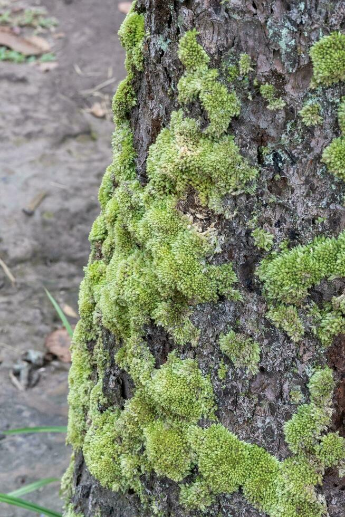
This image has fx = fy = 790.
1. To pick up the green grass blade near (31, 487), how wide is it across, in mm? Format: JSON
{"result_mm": 8}
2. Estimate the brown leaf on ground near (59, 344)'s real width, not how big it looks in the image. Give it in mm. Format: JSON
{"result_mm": 35}
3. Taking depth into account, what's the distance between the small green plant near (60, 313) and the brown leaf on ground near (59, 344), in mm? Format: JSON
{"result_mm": 289}
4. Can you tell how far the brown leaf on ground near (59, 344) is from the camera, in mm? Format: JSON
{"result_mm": 1109}
